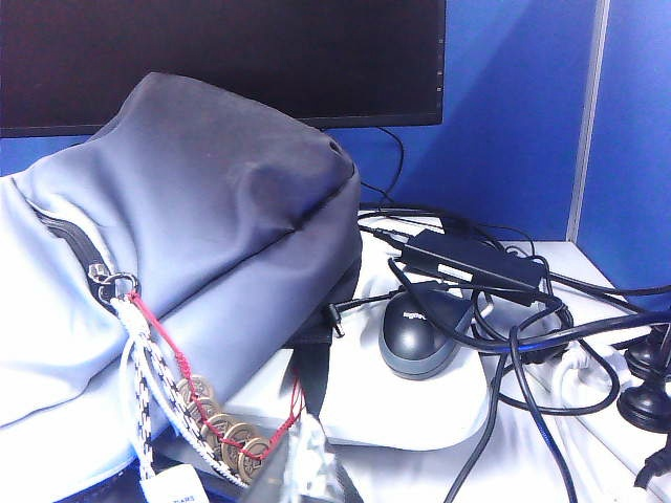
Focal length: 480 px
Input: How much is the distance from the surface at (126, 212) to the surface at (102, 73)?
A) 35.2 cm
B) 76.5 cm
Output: A
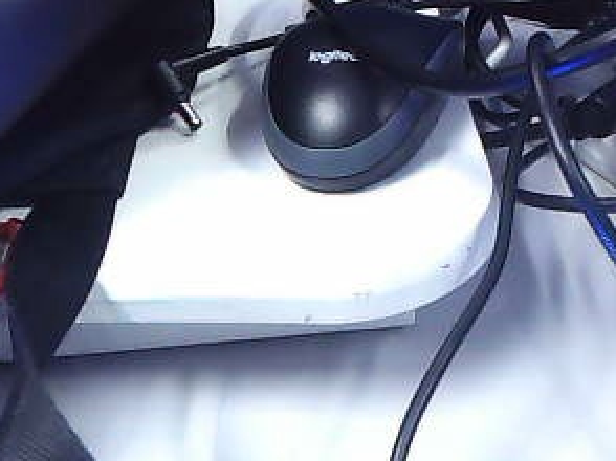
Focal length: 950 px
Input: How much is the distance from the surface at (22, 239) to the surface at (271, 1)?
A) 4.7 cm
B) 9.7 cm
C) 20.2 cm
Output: C
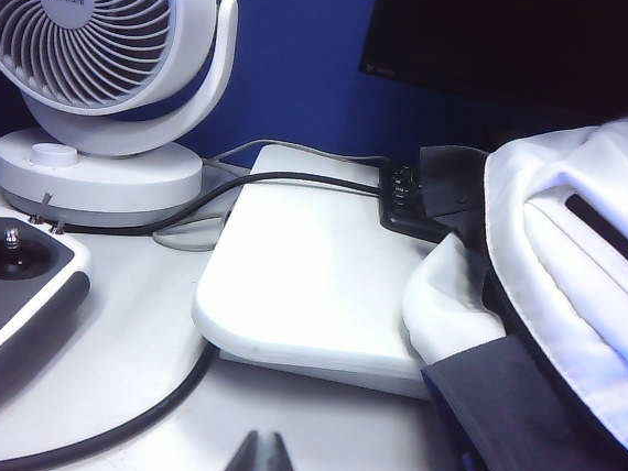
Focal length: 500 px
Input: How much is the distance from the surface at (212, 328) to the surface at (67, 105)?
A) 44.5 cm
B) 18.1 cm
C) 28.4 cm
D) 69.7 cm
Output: C
